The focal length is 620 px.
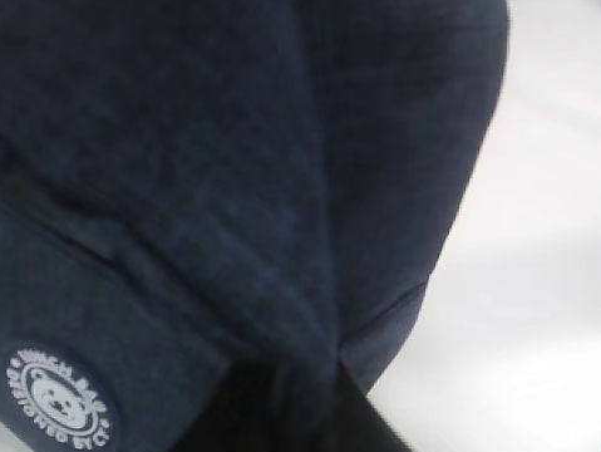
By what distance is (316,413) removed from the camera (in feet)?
0.29

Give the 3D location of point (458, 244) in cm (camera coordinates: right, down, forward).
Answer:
(7.6, 0.9, 30.3)

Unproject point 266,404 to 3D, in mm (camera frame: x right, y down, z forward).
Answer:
(-5, 27, 92)

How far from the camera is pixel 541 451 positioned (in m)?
0.27

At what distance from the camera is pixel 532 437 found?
270 millimetres

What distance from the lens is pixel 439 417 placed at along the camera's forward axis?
0.26 metres

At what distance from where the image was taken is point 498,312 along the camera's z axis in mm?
292

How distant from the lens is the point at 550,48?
0.39 m

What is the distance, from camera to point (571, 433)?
0.28 m

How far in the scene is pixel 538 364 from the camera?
286 millimetres

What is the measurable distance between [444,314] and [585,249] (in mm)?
92

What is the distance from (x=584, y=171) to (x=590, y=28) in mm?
116

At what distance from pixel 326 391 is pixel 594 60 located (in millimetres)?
366

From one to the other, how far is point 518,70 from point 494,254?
0.415 feet

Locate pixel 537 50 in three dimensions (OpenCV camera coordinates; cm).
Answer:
(14.3, -10.6, 38.1)

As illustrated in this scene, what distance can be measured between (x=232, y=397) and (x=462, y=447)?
19.4cm

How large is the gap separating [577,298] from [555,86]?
0.440 ft

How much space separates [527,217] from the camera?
1.054 feet
